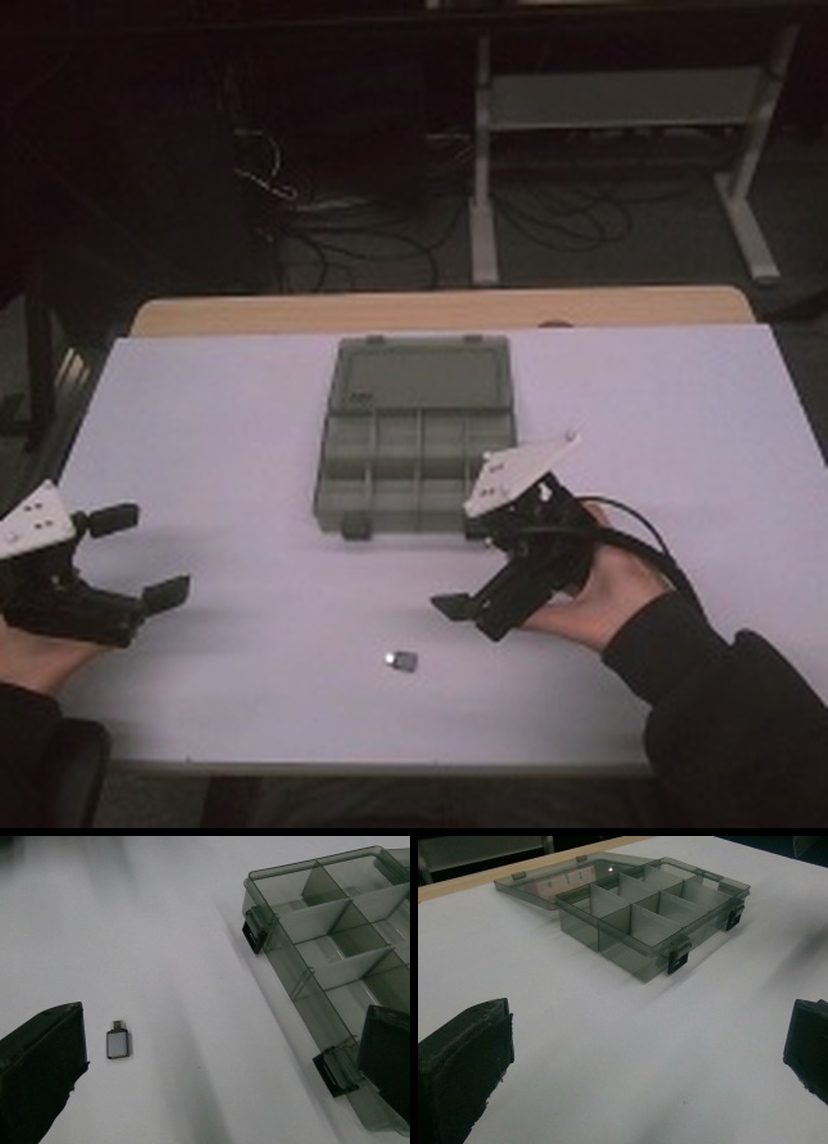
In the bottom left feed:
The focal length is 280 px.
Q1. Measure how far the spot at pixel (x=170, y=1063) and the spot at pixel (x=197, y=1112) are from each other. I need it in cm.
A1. The distance is about 3.6 cm.

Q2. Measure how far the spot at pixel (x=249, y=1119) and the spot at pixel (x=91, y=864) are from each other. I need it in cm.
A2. The distance is about 28.1 cm.

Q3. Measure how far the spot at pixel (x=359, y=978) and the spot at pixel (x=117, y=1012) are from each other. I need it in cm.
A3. The distance is about 19.0 cm.

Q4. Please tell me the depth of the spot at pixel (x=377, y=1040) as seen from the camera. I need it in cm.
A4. Looks like 8.1 cm.

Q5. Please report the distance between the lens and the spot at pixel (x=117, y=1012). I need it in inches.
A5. The depth is 8.1 in.

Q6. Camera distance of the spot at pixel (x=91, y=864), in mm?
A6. 286 mm, roughly.

